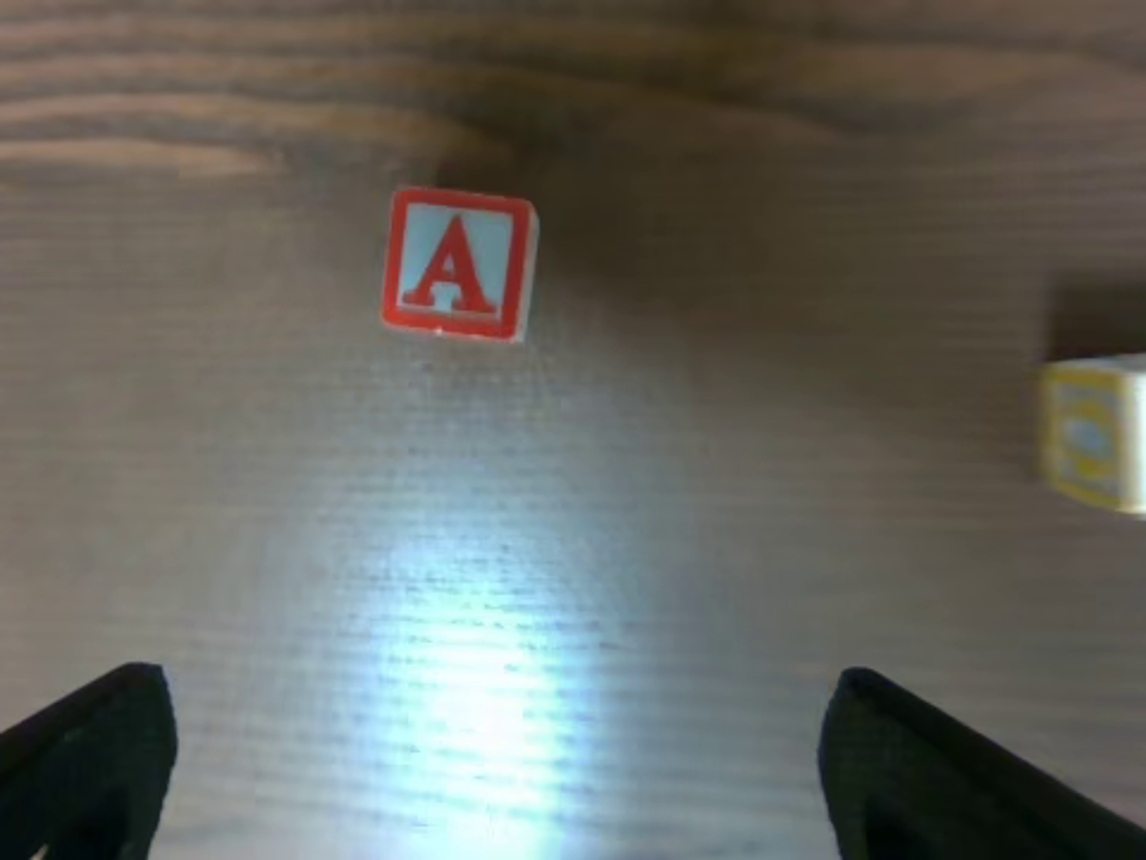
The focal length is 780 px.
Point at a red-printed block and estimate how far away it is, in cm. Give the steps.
Location: (461, 235)
Endpoints: (387, 255), (531, 271)
Span in the image = √((531 - 387)² + (271 - 255)²) = 145 px
Physical span ≈ 3.1 cm
Depth = focal length × physical span / span in the image = 780 × 3.1 / 145 = 16.7 cm
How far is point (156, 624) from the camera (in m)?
0.215
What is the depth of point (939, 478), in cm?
18.9
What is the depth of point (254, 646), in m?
0.213
